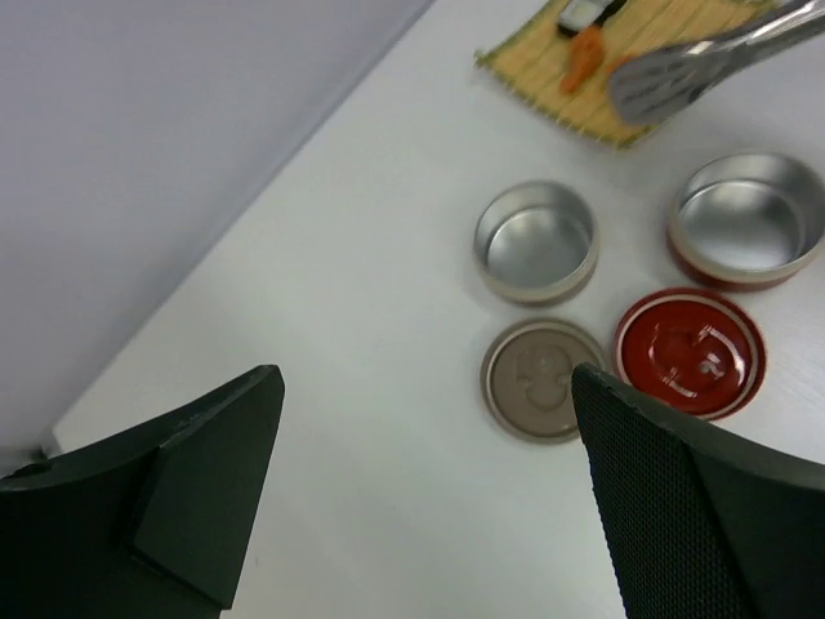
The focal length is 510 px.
Q: In this photo, which way should my eyes move to go from the red lid at pixel (689, 347) to the brown lid at pixel (531, 360), right or left?
A: Left
Q: If the camera image were flipped horizontally, on which side of the brown lid at pixel (531, 360) would the red lid at pixel (689, 347) appear, right or left?
A: Left
